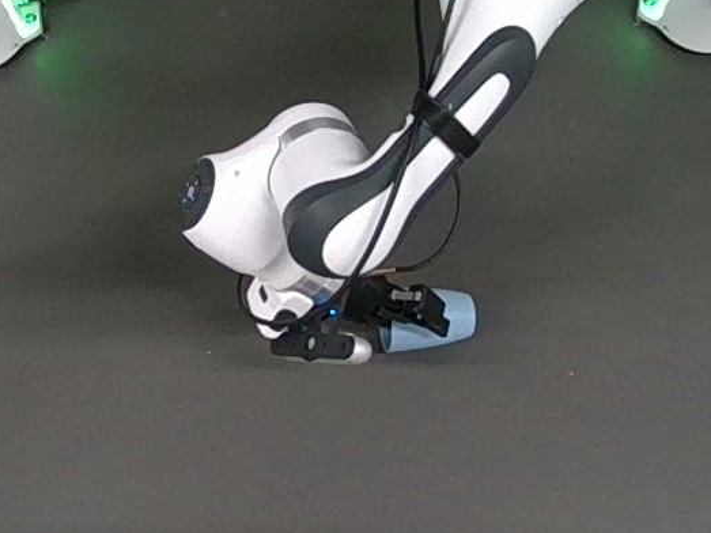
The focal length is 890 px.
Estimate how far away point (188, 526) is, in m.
1.033
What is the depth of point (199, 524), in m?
1.034
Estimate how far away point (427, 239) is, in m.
1.147
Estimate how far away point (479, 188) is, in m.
1.168
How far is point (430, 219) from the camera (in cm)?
115.9
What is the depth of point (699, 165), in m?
1.169
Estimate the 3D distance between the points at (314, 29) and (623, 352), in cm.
61.6
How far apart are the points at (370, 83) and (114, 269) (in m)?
0.430
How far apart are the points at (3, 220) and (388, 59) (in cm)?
56.9
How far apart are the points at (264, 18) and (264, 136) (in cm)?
55.4
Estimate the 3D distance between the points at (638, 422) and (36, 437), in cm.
72.2
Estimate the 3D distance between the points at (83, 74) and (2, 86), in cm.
11.8
